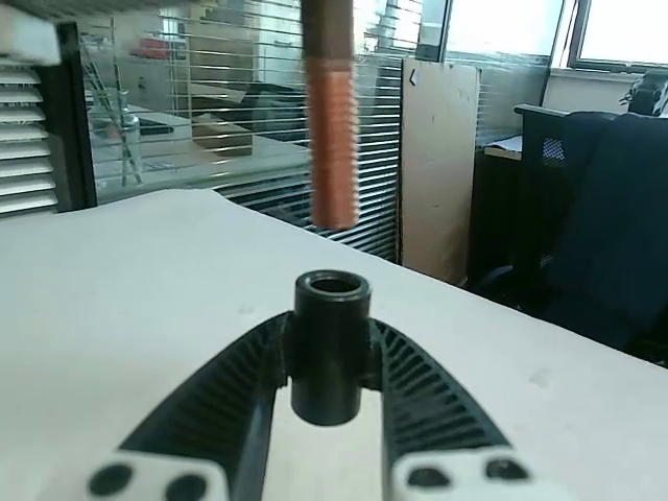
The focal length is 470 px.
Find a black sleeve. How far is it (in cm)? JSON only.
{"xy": [332, 359], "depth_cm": 12.7}
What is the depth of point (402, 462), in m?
0.08
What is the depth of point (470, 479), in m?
0.08
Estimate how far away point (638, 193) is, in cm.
56.5
